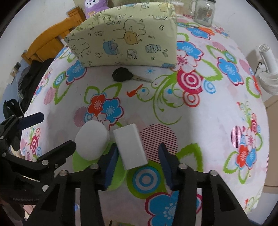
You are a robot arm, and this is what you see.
### Is the breadth of the white rectangular plug-in charger near 130,146 smaller than 0.056m? (yes/no)
Yes

### Quick one: depth of the white domed lamp near 91,139 in metres? Round it. Digits only.
0.13

### how long the white rectangular plug-in charger near 130,146 in real life
Use metres. Round it. Digits only.
0.04

